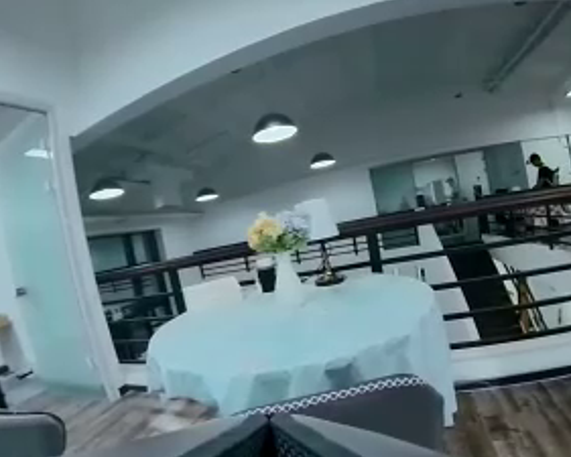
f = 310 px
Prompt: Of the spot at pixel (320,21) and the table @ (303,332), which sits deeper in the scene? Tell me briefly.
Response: The spot at pixel (320,21).

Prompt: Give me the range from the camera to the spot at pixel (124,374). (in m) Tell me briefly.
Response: Roughly 2.18 m.

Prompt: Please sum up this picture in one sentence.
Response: A round table with a pale cloth, holding flowers in a white vase and a lamp, stands beside a dark railing in an indoor space with round ceiling lights.

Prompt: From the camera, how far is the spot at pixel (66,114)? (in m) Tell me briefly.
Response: It's about 2.07 m away.

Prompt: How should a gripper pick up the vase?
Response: Grip it gently around its body and keep it upright so that it doesn't tip or crush the flowers.

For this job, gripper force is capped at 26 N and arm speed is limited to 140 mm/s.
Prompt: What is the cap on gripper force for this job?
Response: The gripper force is capped at 26 N.

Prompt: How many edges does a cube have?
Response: A cube has 12 edges.

